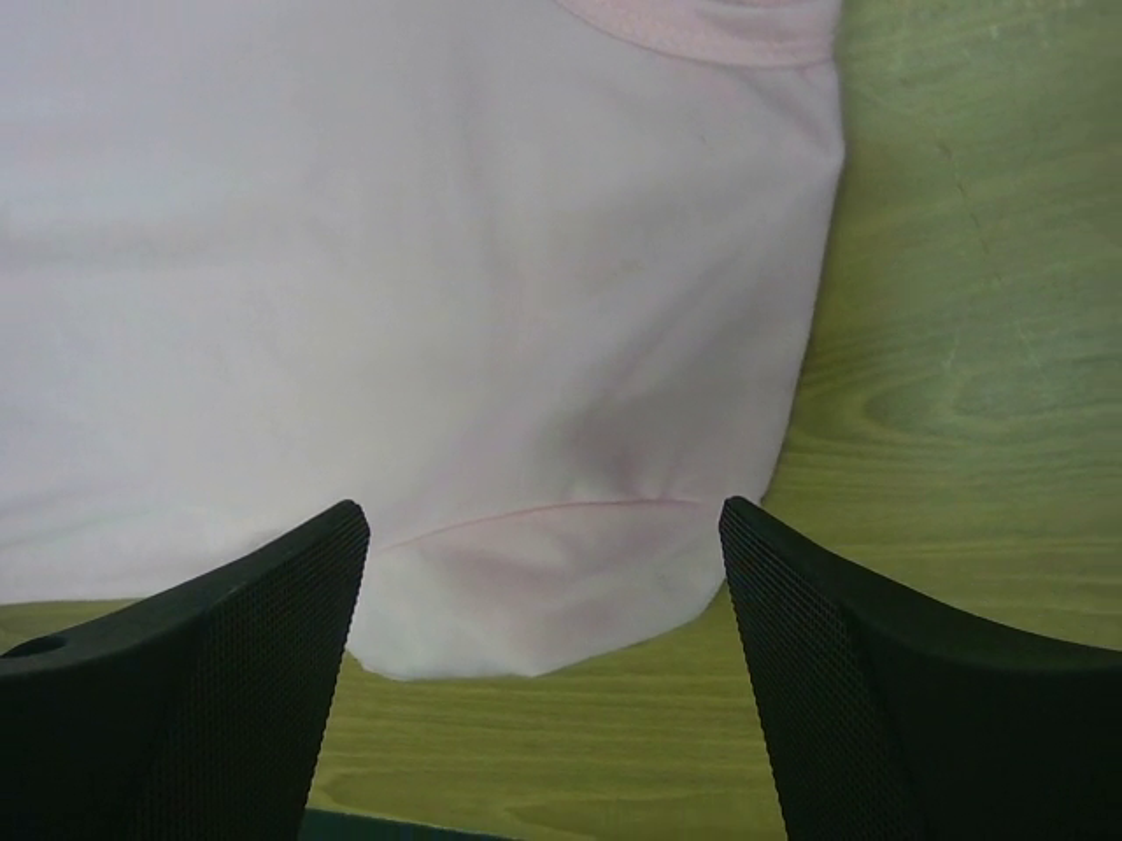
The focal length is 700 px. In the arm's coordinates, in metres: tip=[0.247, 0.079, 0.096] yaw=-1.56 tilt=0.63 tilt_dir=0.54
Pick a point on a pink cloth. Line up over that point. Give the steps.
Pink cloth: at (461, 267)
Spot straight below the gripper: (631, 410)
Offset right in the image ≈ -0.055 m
Offset up in the image ≈ 0.043 m
Image right, in the arm's axes = (cos(yaw), sin(yaw)) = (cos(-1.56), sin(-1.56)) = (0.011, -1.000)
Image up, in the arm's axes = (-sin(yaw), cos(yaw)) = (1.000, 0.011)
Move = offset right × image right + offset up × image up = -0.055 × (0.011, -1.000) + 0.043 × (1.000, 0.011) = (0.042, 0.055) m
Goal = tip + move = (0.247, 0.079) + (0.042, 0.055) = (0.289, 0.134) m
Length of the move = √(0.042² + 0.055²) = 0.069 m
Lined up before the move (within 0.02 m)? 0.069 ≥ 0.02, so no
